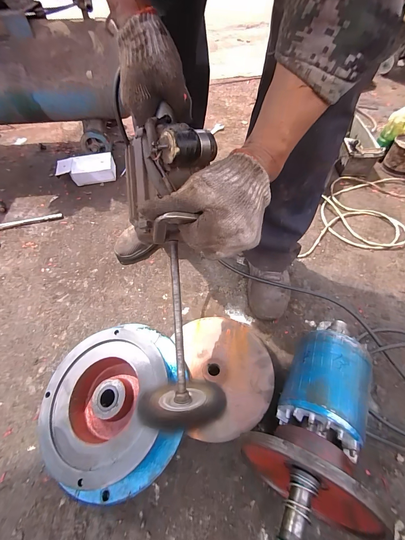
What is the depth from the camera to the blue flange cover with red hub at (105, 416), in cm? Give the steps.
Edge pixels: (112, 327), (112, 504)
Actual size parallel to the image plane ≈ 34.3 cm
Size in pixels = 504 − 327 = 177 px
Focal length ≈ 250 px
Depth = focal length × actual size ÷ size in pixels = 250 × 34.3 ÷ 177 = 48.4 cm
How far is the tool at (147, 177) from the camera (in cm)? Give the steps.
Edge pixels: (165, 102), (180, 429)
Actual size parallel to the image plane ≈ 41.2 cm
Size in pixels = √((180 − 165)² + (429 − 102)²) = 327 px
Depth = focal length × actual size ÷ size in pixels = 250 × 41.2 ÷ 327 = 31.5 cm
